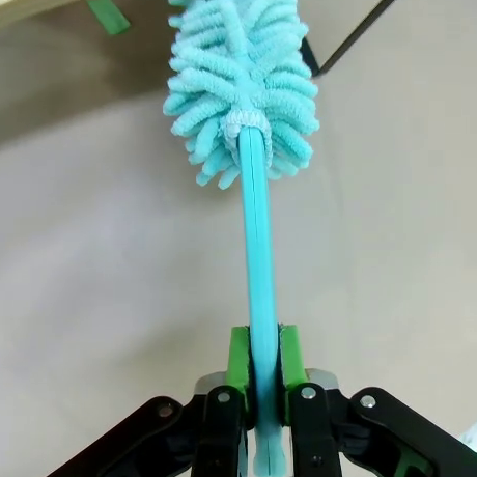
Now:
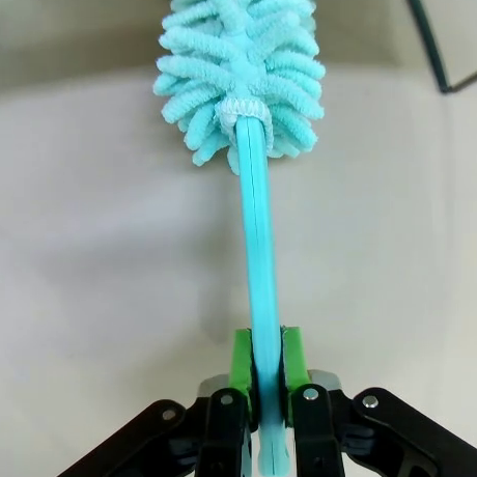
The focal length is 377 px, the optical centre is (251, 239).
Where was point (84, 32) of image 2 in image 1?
[29, 93]
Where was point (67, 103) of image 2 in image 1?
[30, 149]
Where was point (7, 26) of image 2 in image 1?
out of view
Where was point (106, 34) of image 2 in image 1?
[46, 92]
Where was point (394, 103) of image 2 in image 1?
hidden
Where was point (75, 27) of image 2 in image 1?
[21, 91]
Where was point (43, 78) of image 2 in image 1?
[7, 135]
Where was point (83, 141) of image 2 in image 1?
[47, 174]
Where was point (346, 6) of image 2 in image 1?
hidden
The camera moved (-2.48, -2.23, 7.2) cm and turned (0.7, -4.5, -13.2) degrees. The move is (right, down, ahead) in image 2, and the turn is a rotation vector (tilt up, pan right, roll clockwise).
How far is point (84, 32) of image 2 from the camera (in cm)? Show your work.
Match in image 1: (29, 93)
Lens distortion: too large to triangulate
Depth ≈ 18.9 cm
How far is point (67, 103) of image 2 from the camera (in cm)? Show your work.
Match in image 1: (30, 149)
Lens distortion: too large to triangulate
Depth ≈ 18.6 cm
